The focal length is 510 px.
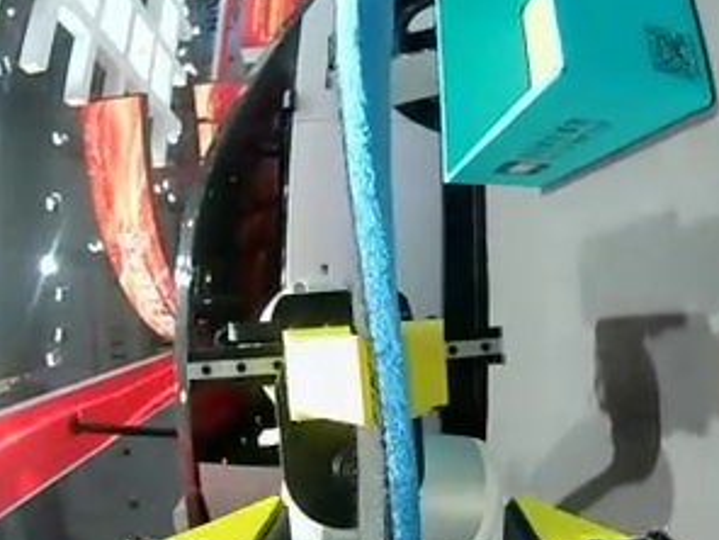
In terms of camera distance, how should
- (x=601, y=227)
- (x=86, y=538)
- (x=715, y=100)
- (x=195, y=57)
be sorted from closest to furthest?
(x=715, y=100)
(x=601, y=227)
(x=86, y=538)
(x=195, y=57)

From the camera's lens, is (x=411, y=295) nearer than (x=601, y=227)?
No

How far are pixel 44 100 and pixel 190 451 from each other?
511.8 centimetres

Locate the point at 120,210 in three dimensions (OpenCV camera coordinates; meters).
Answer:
(-3.028, -0.799, 6.025)

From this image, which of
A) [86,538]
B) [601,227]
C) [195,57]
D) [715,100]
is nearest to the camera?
[715,100]

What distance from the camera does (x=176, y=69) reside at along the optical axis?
6.382 m

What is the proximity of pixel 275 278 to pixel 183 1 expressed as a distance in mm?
5685

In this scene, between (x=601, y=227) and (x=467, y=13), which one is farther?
(x=467, y=13)

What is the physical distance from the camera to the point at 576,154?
0.493 metres

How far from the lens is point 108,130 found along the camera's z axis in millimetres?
5936

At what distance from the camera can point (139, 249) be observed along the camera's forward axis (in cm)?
608.8

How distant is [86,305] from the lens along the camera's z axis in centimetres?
609.0

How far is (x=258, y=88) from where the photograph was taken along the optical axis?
2.627 metres

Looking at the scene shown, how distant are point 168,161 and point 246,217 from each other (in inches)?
165.92

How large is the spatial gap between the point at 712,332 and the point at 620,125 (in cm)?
19.2

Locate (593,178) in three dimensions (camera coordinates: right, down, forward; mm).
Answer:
(260, -107, 531)

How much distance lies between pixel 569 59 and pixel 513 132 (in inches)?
5.49

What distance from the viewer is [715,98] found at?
31.5 cm

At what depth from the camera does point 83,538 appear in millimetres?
5348

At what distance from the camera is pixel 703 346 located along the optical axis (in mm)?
342

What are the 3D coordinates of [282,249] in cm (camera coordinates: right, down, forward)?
(-40.2, -11.2, 269.2)

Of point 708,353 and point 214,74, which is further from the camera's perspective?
point 214,74

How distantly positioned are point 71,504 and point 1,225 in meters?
3.501
